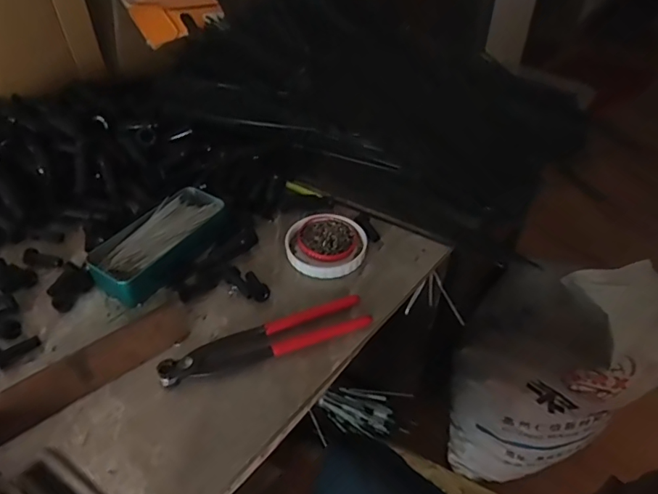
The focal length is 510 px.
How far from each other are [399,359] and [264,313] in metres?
0.772

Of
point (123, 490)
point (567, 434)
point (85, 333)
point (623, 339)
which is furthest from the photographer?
point (567, 434)

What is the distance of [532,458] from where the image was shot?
109.4 centimetres

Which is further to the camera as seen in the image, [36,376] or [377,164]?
[377,164]

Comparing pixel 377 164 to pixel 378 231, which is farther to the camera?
pixel 377 164

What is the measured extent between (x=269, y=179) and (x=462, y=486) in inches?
35.63

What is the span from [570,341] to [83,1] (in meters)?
0.916

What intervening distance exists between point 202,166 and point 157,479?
0.375 meters

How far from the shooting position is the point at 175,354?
47.0cm

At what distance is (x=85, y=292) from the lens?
0.525 m

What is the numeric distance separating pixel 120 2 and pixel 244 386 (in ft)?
2.070

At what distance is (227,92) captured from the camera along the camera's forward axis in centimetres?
71.4

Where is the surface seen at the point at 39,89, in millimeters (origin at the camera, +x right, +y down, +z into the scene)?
(-425, -230, 742)

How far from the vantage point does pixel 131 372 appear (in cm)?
45.5

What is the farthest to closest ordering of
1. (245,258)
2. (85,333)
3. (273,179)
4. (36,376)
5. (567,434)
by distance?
(567,434), (273,179), (245,258), (85,333), (36,376)

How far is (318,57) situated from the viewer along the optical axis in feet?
2.351

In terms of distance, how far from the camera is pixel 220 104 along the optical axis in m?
0.708

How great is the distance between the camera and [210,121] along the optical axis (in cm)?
69.4

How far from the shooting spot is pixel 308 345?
47.2 centimetres

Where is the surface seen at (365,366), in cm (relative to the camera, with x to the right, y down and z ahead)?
(9.0, 29.8, 126.8)

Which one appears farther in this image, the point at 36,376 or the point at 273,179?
the point at 273,179

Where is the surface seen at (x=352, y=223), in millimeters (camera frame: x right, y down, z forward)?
(27, -27, 586)

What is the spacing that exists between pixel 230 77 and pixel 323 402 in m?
0.827
